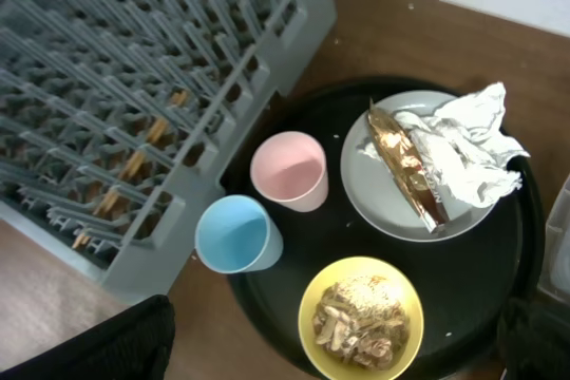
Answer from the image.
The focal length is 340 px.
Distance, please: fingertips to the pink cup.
309 millimeters
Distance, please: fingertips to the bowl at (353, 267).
274 millimeters
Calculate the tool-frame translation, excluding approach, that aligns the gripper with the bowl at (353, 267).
18 millimeters right / 156 millimeters down
